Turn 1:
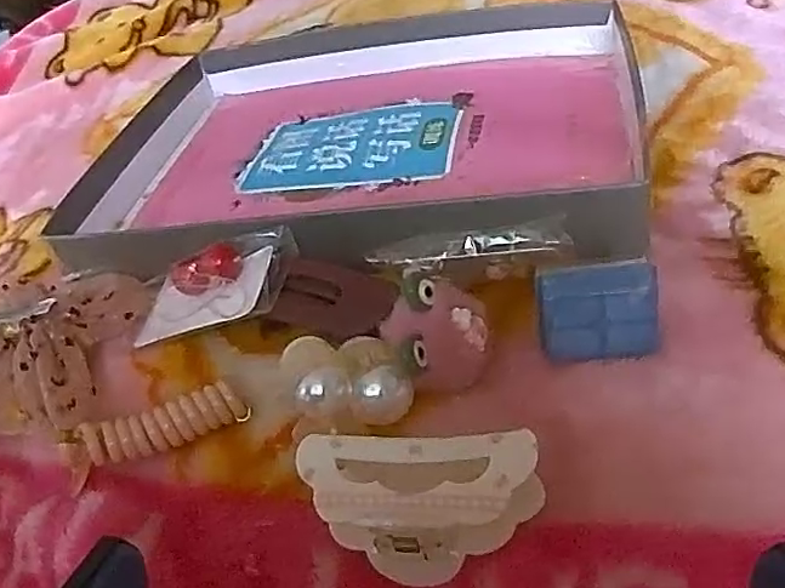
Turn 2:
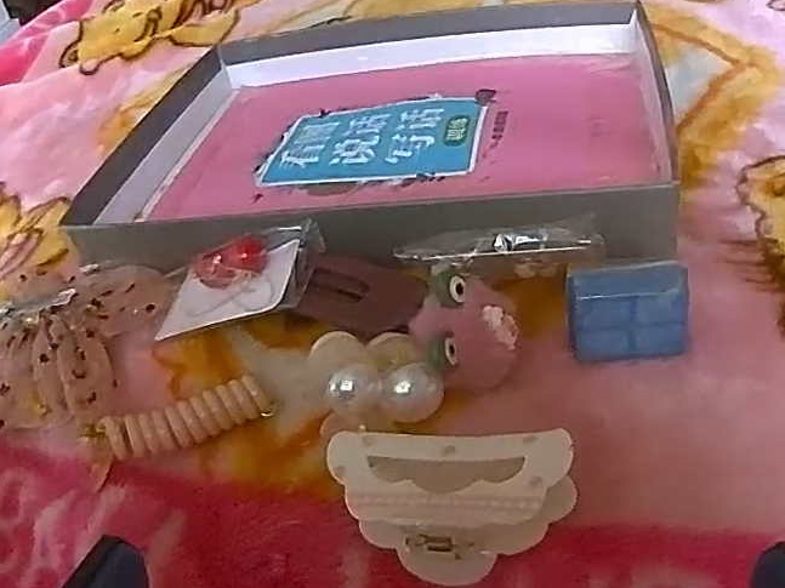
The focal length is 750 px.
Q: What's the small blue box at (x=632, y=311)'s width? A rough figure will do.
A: approximately 4 cm
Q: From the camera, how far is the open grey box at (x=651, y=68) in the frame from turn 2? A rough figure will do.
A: approximately 39 cm
